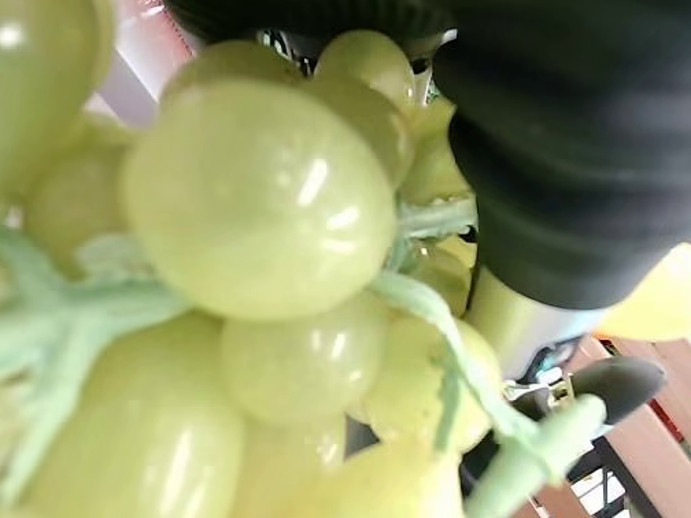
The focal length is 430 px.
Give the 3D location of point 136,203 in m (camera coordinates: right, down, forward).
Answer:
(-0.031, -0.008, 0.068)

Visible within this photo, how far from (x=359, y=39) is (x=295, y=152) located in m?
0.05

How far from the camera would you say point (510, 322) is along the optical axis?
8.9 centimetres

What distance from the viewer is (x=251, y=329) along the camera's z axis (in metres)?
0.07

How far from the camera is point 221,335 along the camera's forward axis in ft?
0.24

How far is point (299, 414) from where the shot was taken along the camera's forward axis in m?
0.07

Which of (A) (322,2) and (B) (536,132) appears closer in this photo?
(B) (536,132)

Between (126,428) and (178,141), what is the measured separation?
41 mm

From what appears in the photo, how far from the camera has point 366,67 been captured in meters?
0.10

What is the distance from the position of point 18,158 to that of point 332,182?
4.8 cm

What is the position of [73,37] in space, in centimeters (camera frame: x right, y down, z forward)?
(-4.0, -3.2, 6.9)

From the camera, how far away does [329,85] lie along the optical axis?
7.9cm

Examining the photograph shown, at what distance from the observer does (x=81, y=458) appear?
0.06 meters

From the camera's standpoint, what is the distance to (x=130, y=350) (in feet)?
0.22

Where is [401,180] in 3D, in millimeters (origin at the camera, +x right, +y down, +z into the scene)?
(10, -14, 80)

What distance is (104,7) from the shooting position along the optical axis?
77 millimetres

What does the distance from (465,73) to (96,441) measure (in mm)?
73

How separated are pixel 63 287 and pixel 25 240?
0.01m

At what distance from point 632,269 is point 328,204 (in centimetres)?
5.4
